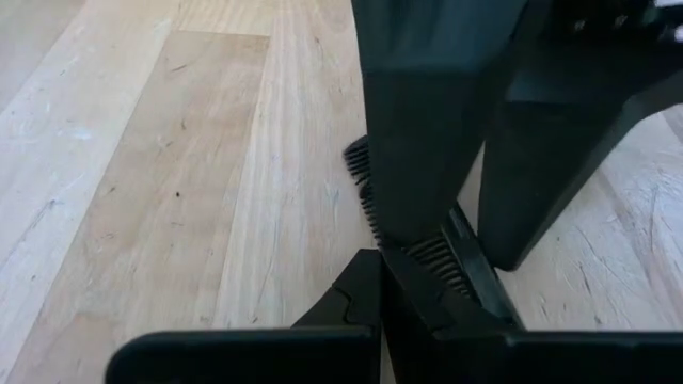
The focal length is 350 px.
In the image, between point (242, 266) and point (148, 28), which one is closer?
point (242, 266)

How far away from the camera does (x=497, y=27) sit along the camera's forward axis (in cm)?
7.6

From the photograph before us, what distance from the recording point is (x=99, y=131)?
0.134 m

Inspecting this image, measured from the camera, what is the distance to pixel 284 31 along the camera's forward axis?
0.178 metres

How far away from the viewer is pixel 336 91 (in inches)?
6.37

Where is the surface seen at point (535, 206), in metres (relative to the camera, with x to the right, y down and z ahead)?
(0.057, 0.003, 0.103)

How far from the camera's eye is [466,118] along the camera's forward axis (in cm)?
8.1

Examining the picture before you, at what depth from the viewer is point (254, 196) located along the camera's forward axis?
12.8 centimetres

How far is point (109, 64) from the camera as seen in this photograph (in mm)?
153

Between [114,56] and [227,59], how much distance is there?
0.050 meters

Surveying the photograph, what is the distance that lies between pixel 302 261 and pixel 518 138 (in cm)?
7.7

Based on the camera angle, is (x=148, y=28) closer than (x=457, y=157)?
No

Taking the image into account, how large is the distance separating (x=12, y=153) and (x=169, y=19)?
0.308 ft

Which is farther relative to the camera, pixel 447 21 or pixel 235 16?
pixel 235 16

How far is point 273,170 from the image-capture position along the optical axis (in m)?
0.135

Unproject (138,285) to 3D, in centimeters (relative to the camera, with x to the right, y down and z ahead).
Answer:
(-6.2, 2.7, 10.3)

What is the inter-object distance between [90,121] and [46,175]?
0.090 feet
